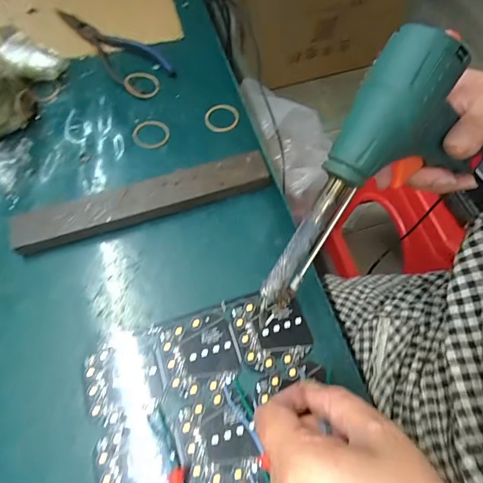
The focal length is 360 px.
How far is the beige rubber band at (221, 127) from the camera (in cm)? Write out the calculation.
Edges: (204, 118), (239, 118)
Physical span ≈ 3.4 cm
Span in pixels = 239 − 204 = 35 px
Distance = focal length × physical span ÷ span in pixels = 360 × 3.4 ÷ 35 = 35.0 cm
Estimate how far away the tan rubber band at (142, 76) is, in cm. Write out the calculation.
Edges: (123, 85), (160, 85)
Physical span ≈ 3.7 cm
Span in pixels = 160 − 123 = 37 px
Distance = focal length × physical span ÷ span in pixels = 360 × 3.7 ÷ 37 = 36.0 cm
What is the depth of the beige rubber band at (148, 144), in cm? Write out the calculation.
Edges: (131, 134), (170, 134)
Physical span ≈ 3.6 cm
Span in pixels = 170 − 131 = 39 px
Distance = focal length × physical span ÷ span in pixels = 360 × 3.6 ÷ 39 = 33.2 cm
